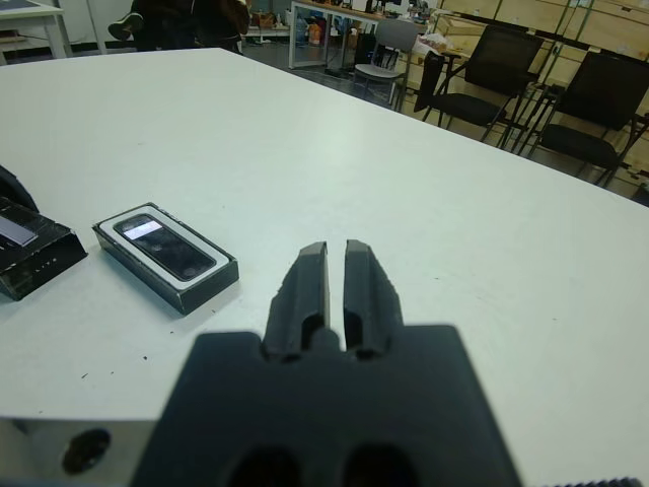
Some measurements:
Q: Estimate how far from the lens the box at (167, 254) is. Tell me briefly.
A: Its depth is about 21.9 centimetres.
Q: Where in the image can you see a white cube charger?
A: I'd need a view that shows the white cube charger, and this one doesn't.
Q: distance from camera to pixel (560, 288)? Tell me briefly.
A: It's 28.8 centimetres away.
